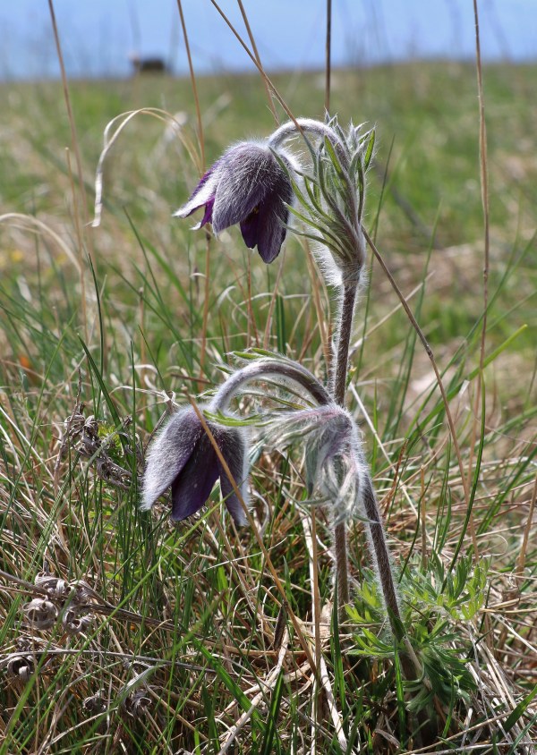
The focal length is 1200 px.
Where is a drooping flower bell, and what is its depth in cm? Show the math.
Pixel: (246, 196)
Edge pixels: (227, 149), (274, 258)
Span in pixels = √((274 - 227)² + (258 - 149)²) = 119 px
True span ≈ 3.1 cm
Distance = focal length · true span / span in pixels = 1200 · 3.1 / 119 = 31.3 cm
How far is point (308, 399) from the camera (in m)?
0.304
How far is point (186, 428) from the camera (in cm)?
29.2
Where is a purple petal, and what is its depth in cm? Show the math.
Pixel: (170, 453)
Edge pixels: (141, 508), (192, 409)
Span in pixels = √((192 - 141)² + (508 - 409)²) = 111 px
True span ≈ 2.7 cm
Distance = focal length · true span / span in pixels = 1200 · 2.7 / 111 = 29.2 cm
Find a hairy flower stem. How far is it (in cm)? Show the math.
Pixel: (341, 400)
Edge pixels: (341, 606), (346, 284)
Span in pixels = √((346 - 341)² + (606 - 284)²) = 322 px
True span ≈ 8.3 cm
Distance = focal length · true span / span in pixels = 1200 · 8.3 / 322 = 30.9 cm
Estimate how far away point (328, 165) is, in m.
0.298
